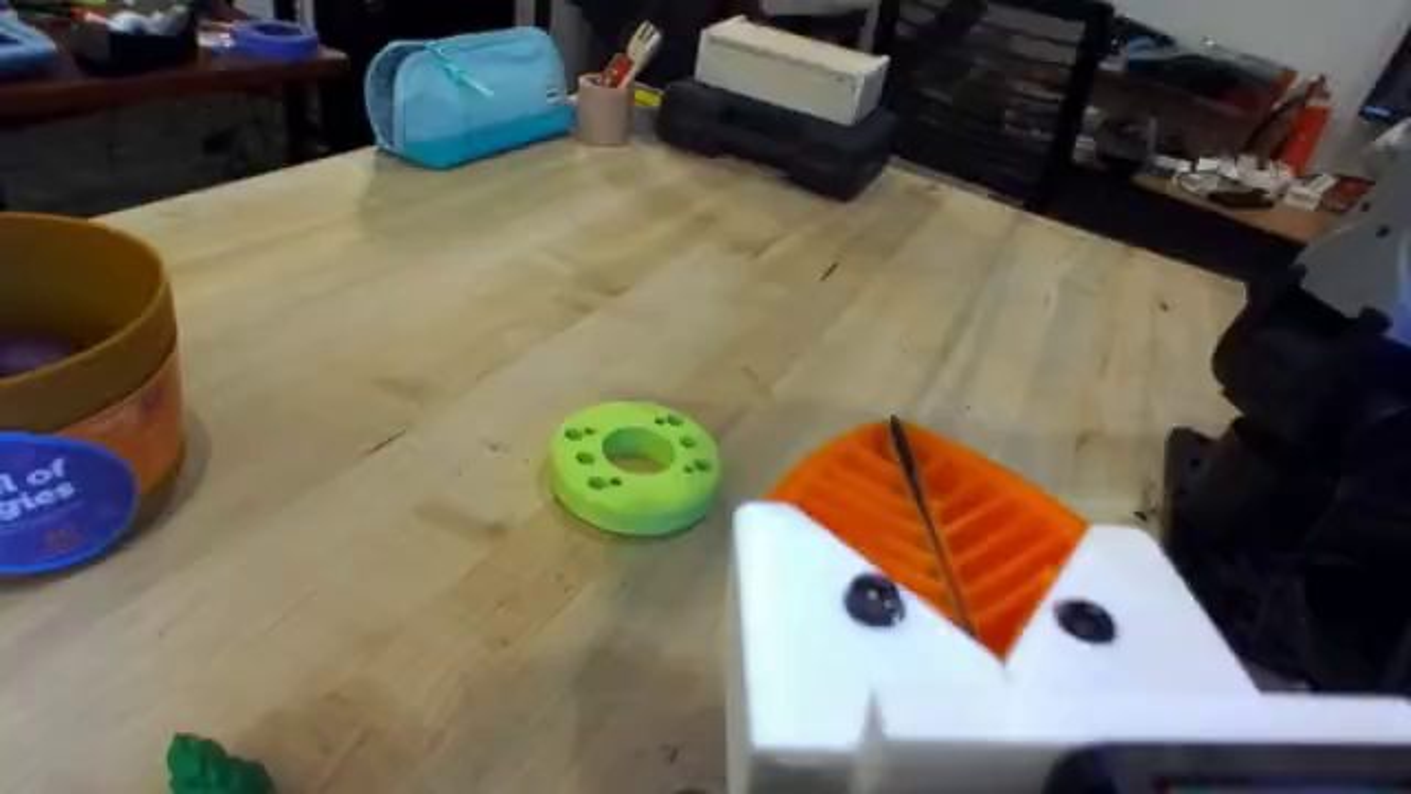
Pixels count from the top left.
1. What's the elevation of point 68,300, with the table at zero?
It's 6.6 cm up.
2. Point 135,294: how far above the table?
It's 7.8 cm up.
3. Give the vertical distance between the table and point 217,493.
Its height is 0.0 cm.
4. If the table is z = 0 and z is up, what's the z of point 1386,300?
It's 17.6 cm up.
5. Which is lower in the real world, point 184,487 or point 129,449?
It's point 184,487.
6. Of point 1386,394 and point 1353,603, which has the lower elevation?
Point 1353,603 is lower.
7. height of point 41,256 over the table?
It's 8.6 cm up.
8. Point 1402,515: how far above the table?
Its height is 9.3 cm.
